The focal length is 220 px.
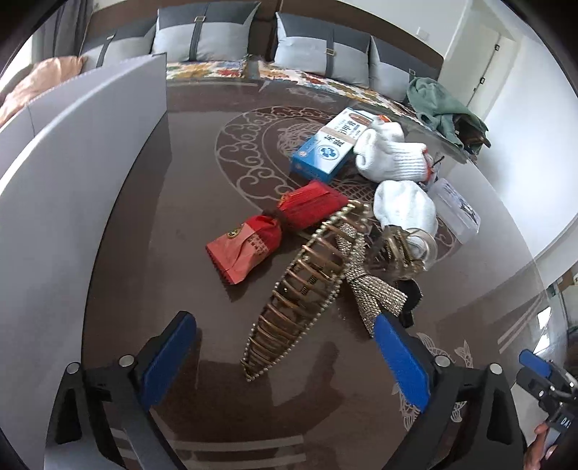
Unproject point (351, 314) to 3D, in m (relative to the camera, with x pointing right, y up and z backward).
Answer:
(0.049, -0.045, -0.149)

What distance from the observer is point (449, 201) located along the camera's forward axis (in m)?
0.23

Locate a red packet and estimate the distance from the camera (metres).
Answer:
(312,204), 0.161 metres

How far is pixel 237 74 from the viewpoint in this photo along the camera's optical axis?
64.7 centimetres

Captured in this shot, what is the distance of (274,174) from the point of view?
0.21 meters

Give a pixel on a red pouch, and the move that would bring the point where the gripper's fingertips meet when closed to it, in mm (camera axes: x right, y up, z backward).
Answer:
(249,249), offset (-20, 36, -3)

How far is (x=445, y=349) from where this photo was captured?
0.14 m

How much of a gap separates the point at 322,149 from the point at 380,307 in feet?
0.54

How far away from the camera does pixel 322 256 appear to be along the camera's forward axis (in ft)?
0.32

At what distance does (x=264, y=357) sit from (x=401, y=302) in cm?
8.7

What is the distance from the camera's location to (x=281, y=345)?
105mm

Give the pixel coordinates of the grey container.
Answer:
(83, 173)

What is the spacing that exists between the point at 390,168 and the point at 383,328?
0.17 metres

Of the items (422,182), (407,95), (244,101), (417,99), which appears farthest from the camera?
(407,95)

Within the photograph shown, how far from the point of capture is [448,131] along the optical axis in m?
0.89

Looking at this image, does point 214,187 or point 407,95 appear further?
point 407,95

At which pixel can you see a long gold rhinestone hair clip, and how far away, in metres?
(299, 289), 0.100 metres

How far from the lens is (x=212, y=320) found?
12.8 cm

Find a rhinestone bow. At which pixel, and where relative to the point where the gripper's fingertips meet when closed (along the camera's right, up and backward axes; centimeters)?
(365, 282), offset (5.4, 1.4, -0.8)

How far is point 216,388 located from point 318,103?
489 millimetres

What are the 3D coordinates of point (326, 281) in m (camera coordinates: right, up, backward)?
(0.019, -0.014, -0.097)

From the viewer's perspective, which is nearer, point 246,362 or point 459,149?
point 246,362
